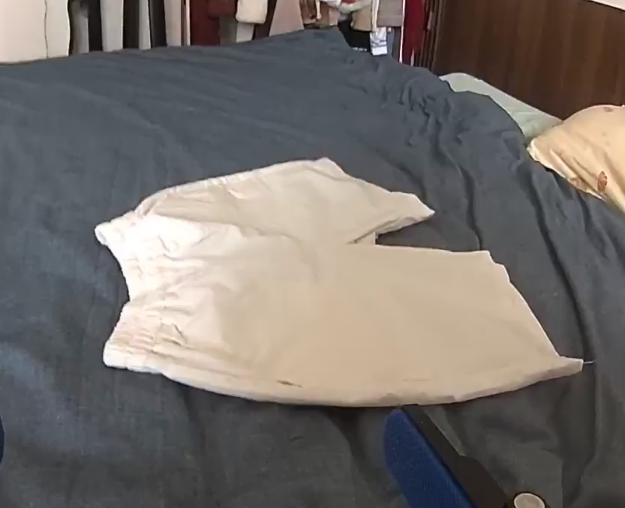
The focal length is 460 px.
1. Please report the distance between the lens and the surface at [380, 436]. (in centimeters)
30.9 centimeters.
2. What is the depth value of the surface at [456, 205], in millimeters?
Somewhere near 634 millimeters.
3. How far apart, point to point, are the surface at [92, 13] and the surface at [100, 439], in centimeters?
Best guess: 195.6 centimeters.
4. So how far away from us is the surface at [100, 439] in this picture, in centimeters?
Close to 27.2 centimeters.
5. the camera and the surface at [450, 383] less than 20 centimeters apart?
No.
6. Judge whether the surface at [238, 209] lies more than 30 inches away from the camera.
No.
